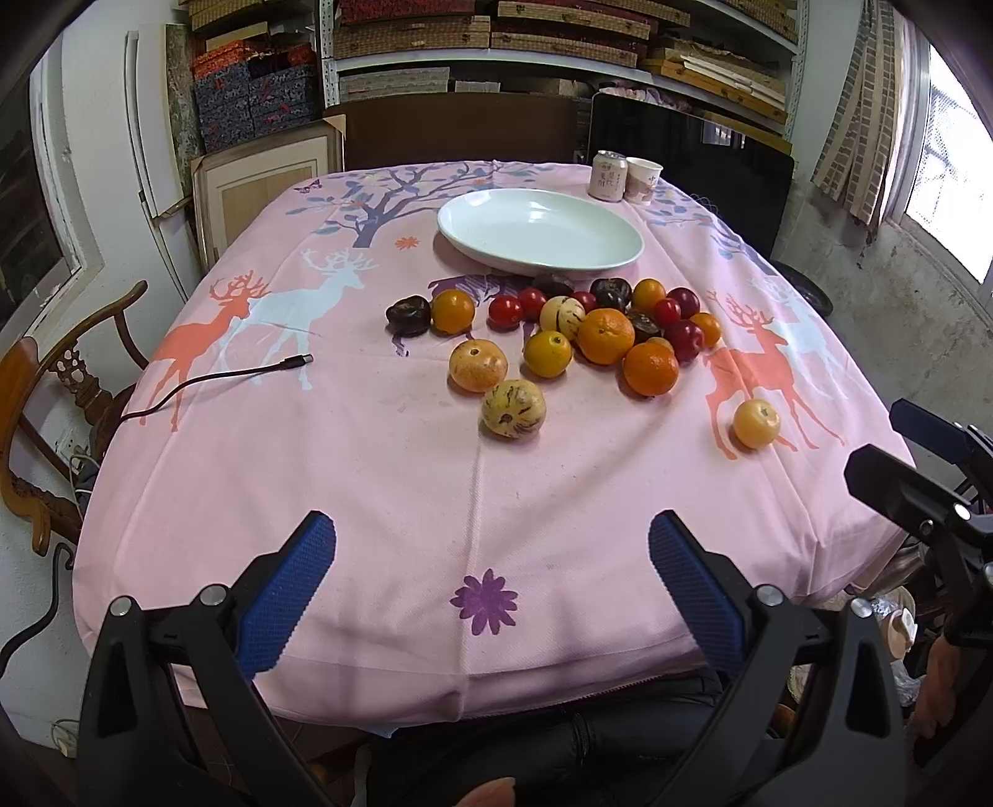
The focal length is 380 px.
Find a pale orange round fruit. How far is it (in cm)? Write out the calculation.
Position in the image: (478, 367)
Endpoints: (449, 366), (507, 366)
Apparent span = 507 − 449 = 58 px
Physical span ≈ 4.3 cm
Distance = focal length × physical span / apparent span = 380 × 4.3 / 58 = 28.2 cm
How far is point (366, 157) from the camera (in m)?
1.09
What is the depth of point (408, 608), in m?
0.18
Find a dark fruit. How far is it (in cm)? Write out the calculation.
Position in the image: (408, 314)
Endpoints: (387, 319), (431, 314)
Apparent span = √((431 − 387)² + (319 − 314)²) = 44 px
Physical span ≈ 3.9 cm
Distance = focal length × physical span / apparent span = 380 × 3.9 / 44 = 33.7 cm
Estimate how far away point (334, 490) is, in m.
0.23
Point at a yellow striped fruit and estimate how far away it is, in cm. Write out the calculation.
Position in the image: (514, 408)
Endpoints: (483, 401), (544, 415)
Apparent span = √((544 − 483)² + (415 − 401)²) = 63 px
Physical span ≈ 4.1 cm
Distance = focal length × physical span / apparent span = 380 × 4.1 / 63 = 24.7 cm
